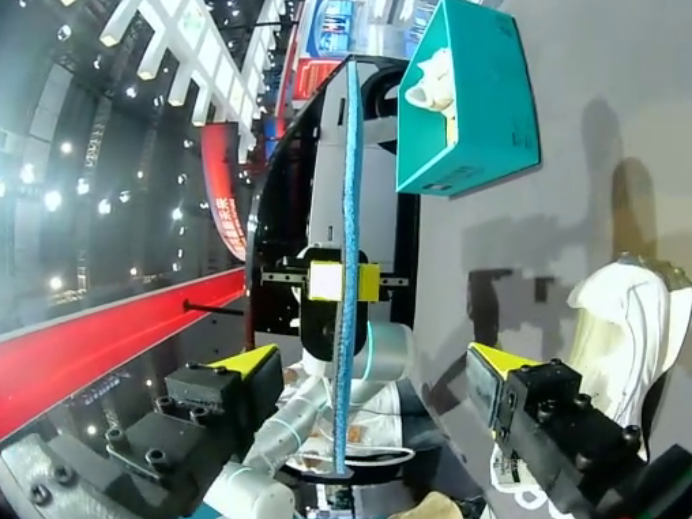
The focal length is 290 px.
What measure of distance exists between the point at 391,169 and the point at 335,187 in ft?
1.879

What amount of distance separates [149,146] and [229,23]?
3875mm

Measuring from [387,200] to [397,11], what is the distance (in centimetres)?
461.1

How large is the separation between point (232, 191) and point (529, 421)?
21.793ft

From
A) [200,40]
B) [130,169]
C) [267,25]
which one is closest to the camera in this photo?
[130,169]

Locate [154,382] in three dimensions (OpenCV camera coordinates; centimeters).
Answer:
(-434.1, 275.7, 501.5)

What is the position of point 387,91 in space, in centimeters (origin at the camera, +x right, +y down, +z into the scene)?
(40.4, -176.1, 265.7)

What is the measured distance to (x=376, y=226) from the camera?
8.793 ft

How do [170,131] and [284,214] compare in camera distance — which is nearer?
[284,214]

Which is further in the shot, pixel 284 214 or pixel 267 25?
pixel 267 25

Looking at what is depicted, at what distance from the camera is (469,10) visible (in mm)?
306

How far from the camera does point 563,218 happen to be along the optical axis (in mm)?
290

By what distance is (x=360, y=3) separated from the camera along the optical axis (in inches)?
198.33

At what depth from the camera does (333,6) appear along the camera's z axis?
17.724 feet

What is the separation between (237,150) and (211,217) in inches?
67.30

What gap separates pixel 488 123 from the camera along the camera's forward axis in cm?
31.8

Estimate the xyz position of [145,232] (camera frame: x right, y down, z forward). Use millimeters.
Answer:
(-4138, -495, 4870)

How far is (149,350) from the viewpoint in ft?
16.298

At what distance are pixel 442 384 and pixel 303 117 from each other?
102.79 inches

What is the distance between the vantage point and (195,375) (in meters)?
0.077

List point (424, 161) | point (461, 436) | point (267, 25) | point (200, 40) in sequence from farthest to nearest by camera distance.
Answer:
point (267, 25)
point (200, 40)
point (424, 161)
point (461, 436)

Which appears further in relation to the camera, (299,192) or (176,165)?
(176,165)

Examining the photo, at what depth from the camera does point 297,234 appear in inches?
108.66
